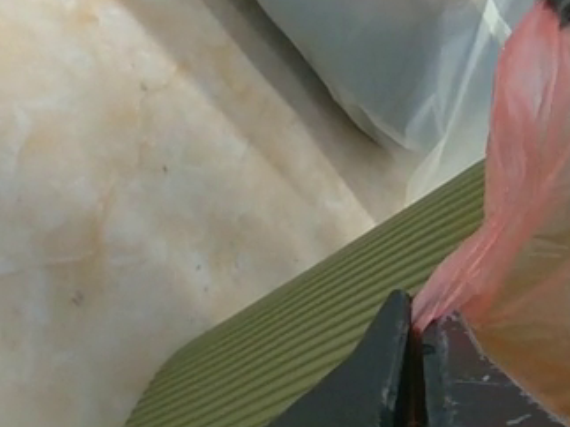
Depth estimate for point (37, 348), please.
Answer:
340 mm
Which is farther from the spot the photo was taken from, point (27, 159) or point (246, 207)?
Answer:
point (246, 207)
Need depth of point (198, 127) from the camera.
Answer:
438 mm
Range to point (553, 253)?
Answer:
139 mm
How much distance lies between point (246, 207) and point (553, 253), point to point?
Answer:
309 mm
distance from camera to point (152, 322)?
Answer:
377 mm
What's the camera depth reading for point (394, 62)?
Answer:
425 mm
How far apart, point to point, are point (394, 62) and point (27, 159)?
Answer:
194 mm
